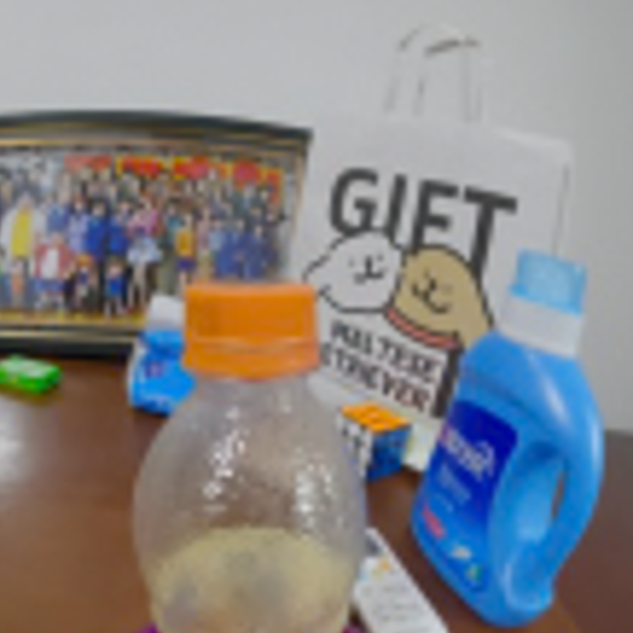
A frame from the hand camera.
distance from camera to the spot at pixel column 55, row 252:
63 cm
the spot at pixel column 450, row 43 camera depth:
48 cm
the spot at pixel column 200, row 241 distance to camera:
69 cm
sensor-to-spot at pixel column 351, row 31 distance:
73 cm
